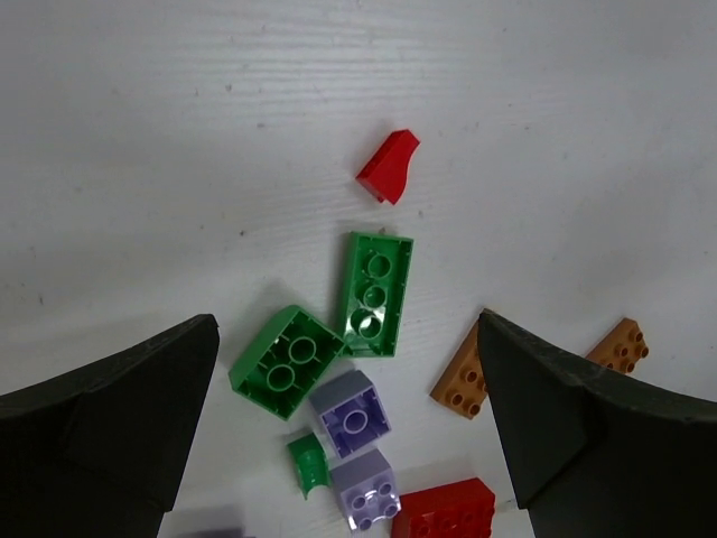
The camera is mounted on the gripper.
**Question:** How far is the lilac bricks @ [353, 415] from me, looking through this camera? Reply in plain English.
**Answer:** The lilac bricks @ [353, 415] is at a depth of 22.8cm.

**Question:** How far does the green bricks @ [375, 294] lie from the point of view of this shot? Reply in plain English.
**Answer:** The distance between the lens and the green bricks @ [375, 294] is 22.7cm.

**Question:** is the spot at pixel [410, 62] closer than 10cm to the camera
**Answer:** no

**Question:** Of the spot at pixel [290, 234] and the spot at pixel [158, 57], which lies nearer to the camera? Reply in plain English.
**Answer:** Depth-wise, of the spot at pixel [290, 234] and the spot at pixel [158, 57], the nearer is the spot at pixel [158, 57].

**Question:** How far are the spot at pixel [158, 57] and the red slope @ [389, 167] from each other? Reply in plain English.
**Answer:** In the real scene, the spot at pixel [158, 57] and the red slope @ [389, 167] are separated by 10.6cm, point to point.

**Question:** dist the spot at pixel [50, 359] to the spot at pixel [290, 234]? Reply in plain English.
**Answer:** The actual distance between the spot at pixel [50, 359] and the spot at pixel [290, 234] is close to 11.4cm.

